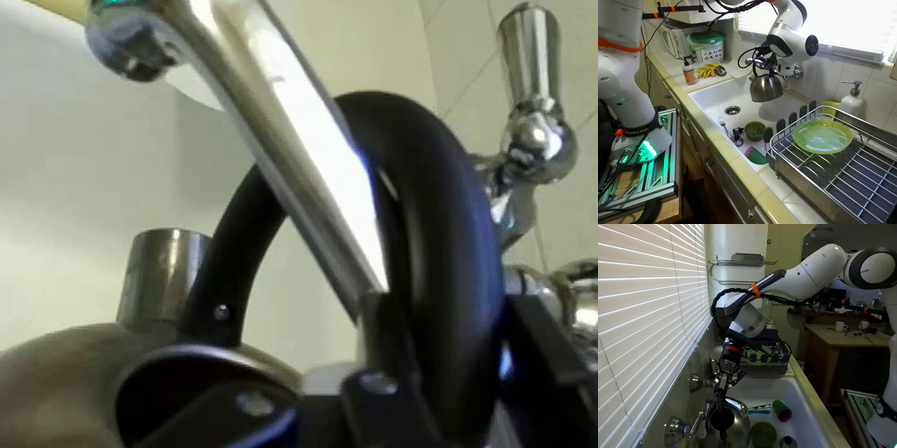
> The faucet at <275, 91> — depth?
Approx. 177mm
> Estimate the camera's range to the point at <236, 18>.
Approx. 180mm
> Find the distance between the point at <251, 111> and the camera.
Approx. 178mm
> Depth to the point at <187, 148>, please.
Approx. 548mm
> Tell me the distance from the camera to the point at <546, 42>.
Approx. 266mm
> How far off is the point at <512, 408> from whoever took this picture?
Approx. 155mm
